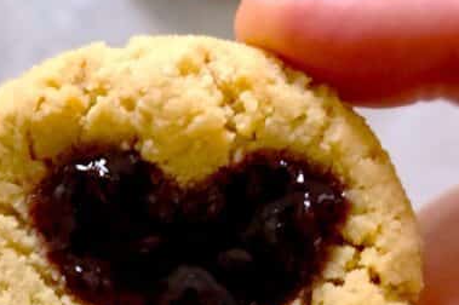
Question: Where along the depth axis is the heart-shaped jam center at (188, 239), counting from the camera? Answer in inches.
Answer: 7.1 inches

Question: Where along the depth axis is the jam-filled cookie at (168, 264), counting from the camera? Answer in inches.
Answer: 7.1 inches

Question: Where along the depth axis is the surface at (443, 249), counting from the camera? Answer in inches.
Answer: 9.0 inches

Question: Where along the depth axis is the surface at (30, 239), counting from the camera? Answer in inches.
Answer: 7.2 inches

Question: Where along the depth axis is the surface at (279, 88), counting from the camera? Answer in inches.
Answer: 7.3 inches

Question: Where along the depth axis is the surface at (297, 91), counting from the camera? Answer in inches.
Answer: 7.3 inches

